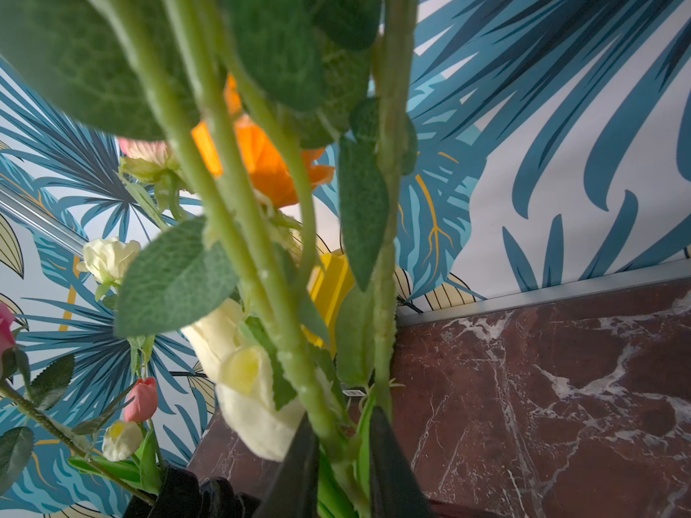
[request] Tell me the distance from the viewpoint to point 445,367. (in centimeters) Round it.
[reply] 41cm
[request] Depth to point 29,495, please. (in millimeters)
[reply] 595mm
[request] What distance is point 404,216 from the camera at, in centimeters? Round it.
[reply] 40cm
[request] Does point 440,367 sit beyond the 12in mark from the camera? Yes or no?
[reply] Yes
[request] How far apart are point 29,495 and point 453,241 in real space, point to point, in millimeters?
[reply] 951mm
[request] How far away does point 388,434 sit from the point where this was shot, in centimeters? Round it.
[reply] 8cm
